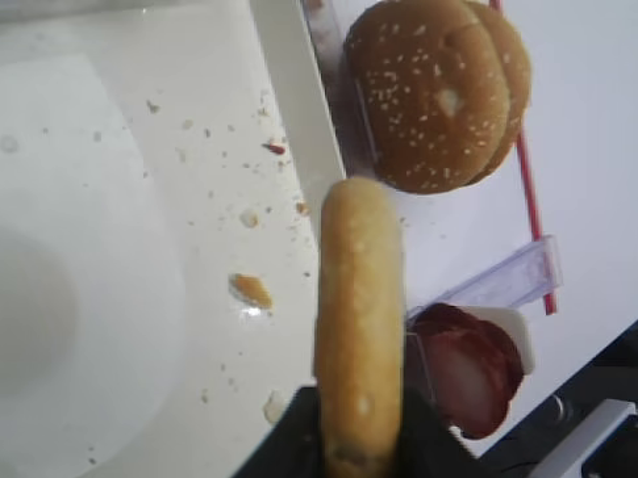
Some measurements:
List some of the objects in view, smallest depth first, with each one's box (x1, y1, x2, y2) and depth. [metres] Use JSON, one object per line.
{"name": "sesame burger bun", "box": [345, 0, 510, 194], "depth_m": 0.263}
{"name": "sesame burger bun", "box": [468, 1, 531, 184], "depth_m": 0.280}
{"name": "red stick", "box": [489, 0, 558, 315], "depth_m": 0.426}

